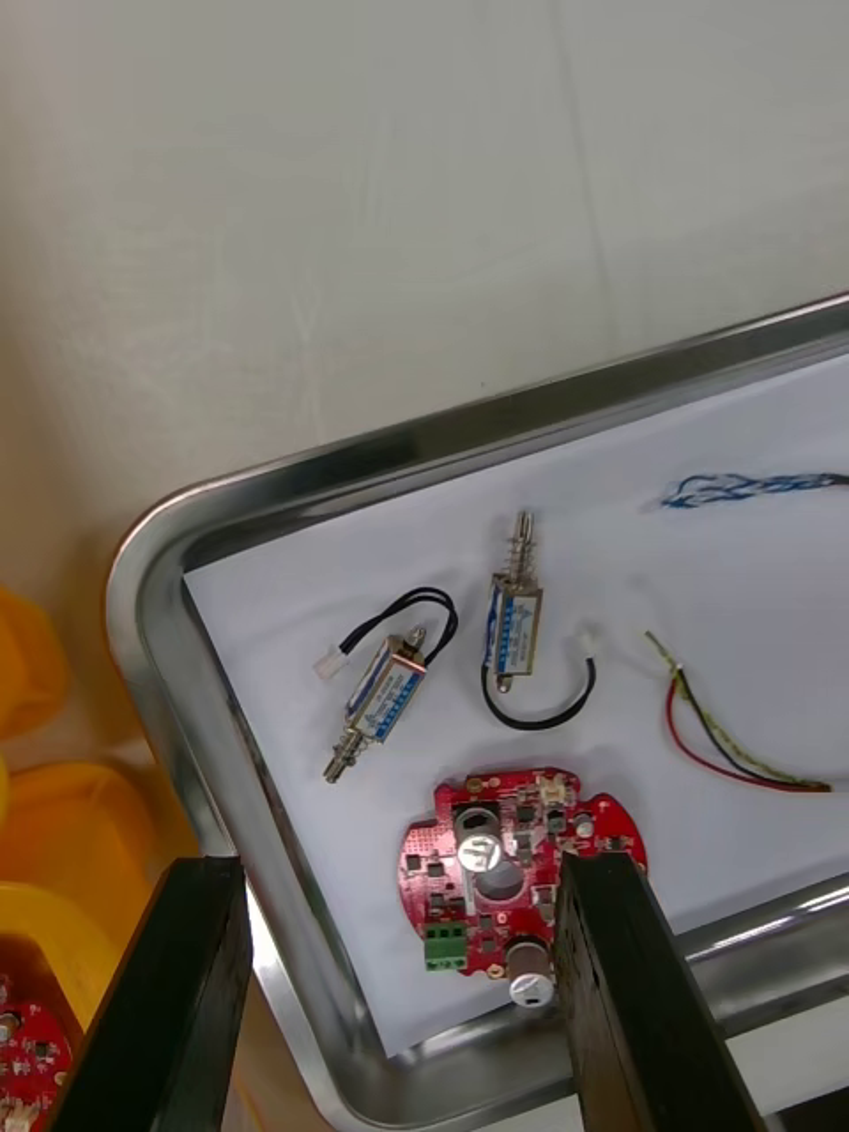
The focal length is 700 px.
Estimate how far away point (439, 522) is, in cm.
22.4
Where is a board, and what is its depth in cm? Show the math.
Location: (513, 858)
Opposite edges: (435, 972), (580, 779)
Size in the image = √((580 - 435)² + (972 - 779)²) = 241 px
Real size ≈ 9.0 cm
Distance from the camera = focal length × real size / size in the image = 700 × 9.0 / 241 = 26.1 cm
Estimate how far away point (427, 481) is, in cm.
22.0
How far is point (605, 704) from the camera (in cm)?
25.0
